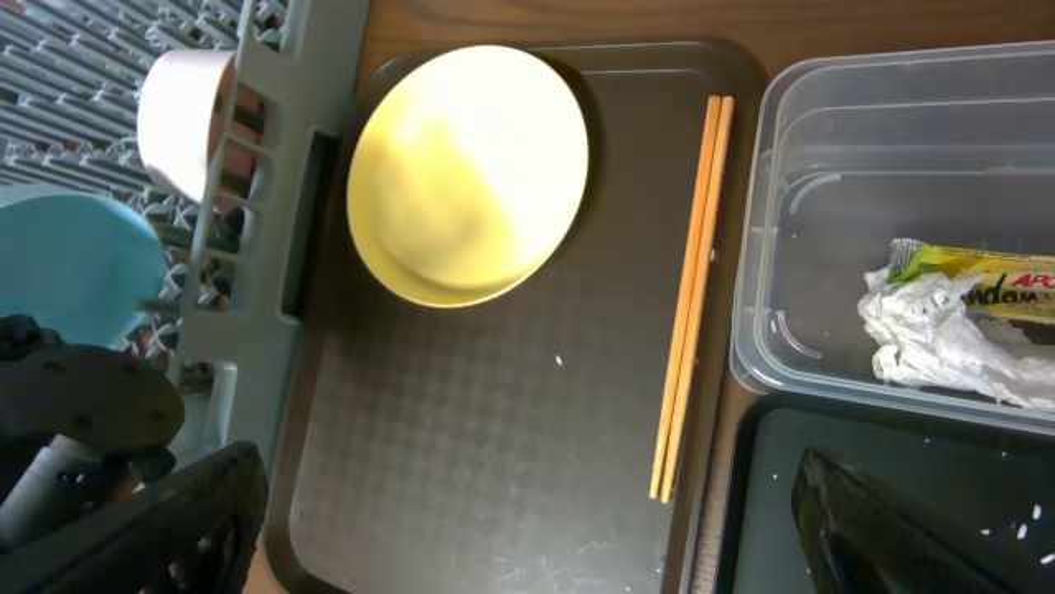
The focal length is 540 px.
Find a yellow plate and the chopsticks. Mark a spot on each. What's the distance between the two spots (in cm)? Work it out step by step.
Yellow plate: pixel (470, 172), depth ≈ 38.2 cm
Chopsticks: pixel (691, 297), depth ≈ 30.8 cm
Gap across the image ≈ 16.1 cm
Depth gap = 38.2 − 30.8 = 7.4 cm
Total distance = √(gap across the image² + depth gap²) = √(16.1² + 7.4²) = 17.7 cm
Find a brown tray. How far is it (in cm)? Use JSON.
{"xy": [497, 446], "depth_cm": 34.2}
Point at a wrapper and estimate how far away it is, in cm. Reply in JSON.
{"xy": [956, 322], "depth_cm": 22.9}
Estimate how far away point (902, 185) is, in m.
0.27
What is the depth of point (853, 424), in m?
0.27
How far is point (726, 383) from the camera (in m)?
0.29
